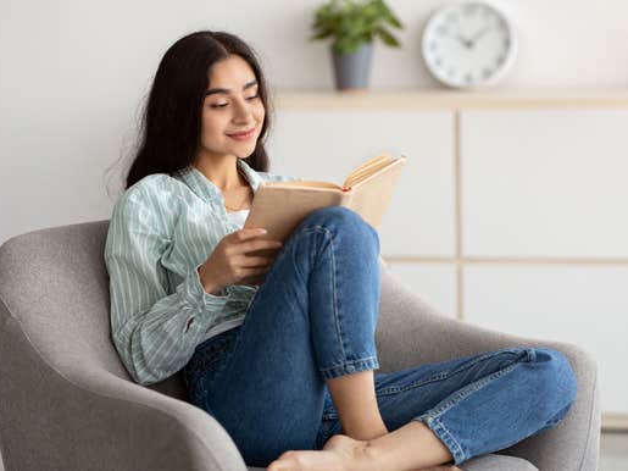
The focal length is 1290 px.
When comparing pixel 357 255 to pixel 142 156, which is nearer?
pixel 357 255

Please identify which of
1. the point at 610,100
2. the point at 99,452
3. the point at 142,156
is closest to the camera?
the point at 99,452

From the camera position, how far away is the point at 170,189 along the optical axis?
95.7 inches

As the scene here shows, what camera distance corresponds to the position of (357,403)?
6.92 feet

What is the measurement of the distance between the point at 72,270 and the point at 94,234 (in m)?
0.13

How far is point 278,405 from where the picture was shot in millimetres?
2128

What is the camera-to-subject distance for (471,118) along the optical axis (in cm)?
380

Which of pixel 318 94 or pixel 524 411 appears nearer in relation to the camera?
pixel 524 411

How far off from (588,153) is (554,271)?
14.2 inches

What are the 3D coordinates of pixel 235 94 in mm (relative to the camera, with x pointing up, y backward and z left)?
(269, -2453, 149)

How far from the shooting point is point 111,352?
91.5 inches

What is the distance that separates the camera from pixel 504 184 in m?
3.81

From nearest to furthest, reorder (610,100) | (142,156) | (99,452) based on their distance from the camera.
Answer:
(99,452) < (142,156) < (610,100)

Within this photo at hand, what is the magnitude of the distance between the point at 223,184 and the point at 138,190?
237mm

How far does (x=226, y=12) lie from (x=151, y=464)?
259 cm

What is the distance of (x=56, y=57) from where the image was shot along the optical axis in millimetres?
4346

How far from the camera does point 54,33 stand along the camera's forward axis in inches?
171

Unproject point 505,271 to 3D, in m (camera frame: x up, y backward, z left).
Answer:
(-0.11, -3.85, -0.57)

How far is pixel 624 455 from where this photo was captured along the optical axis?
3.60 m

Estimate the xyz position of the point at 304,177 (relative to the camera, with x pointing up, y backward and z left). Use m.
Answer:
(0.18, -3.93, 0.03)

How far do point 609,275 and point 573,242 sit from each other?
0.46 ft

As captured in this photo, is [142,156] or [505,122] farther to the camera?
[505,122]

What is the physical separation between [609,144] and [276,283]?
6.23 ft
